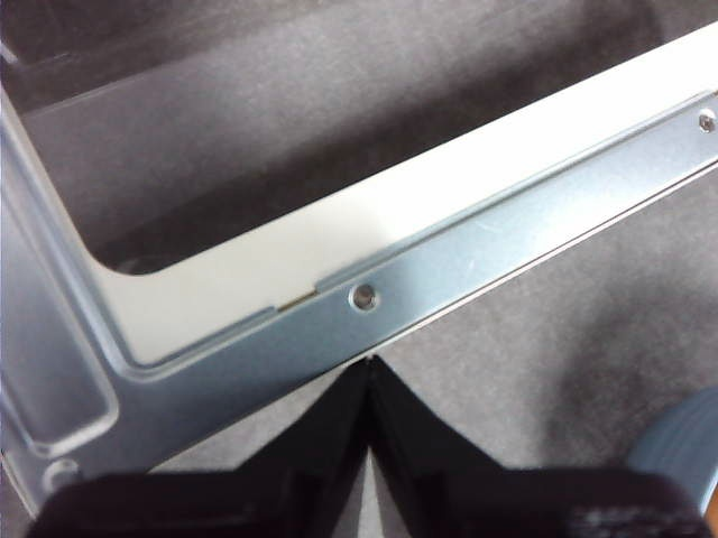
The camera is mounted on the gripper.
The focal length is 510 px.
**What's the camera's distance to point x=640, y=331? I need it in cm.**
20.9 cm

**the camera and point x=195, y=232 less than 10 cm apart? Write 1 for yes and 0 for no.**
0

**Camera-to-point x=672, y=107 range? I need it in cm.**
15.6 cm

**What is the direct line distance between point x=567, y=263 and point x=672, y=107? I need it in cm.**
6.6 cm

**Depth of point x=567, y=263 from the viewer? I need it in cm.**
20.0 cm

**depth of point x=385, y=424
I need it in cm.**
9.5 cm

